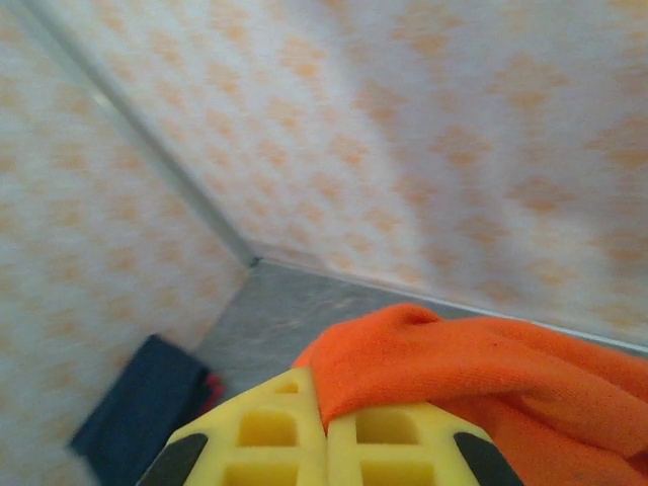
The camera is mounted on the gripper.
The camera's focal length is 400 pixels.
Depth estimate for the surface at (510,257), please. about 48.3 centimeters
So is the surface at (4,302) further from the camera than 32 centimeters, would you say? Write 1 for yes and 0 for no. 1
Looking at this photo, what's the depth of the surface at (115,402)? about 69.6 centimeters
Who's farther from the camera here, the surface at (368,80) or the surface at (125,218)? the surface at (125,218)
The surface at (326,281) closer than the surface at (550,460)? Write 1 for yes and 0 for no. 0
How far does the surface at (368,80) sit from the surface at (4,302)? about 63.8 centimeters
